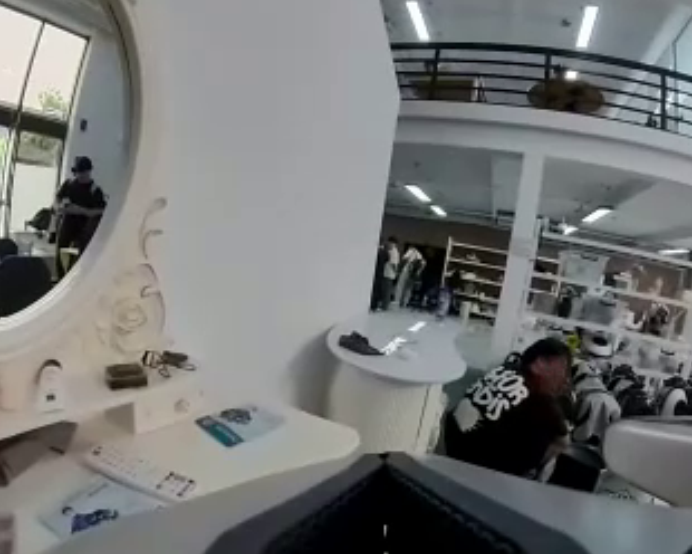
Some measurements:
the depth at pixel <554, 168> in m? Around 3.14 m.
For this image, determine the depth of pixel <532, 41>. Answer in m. The camera is 4.23 m from pixel <532, 41>.
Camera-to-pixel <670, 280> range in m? The depth is 2.59 m.
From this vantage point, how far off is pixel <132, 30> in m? I'd say 0.45 m.
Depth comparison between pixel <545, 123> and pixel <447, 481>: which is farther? It would be pixel <545, 123>.
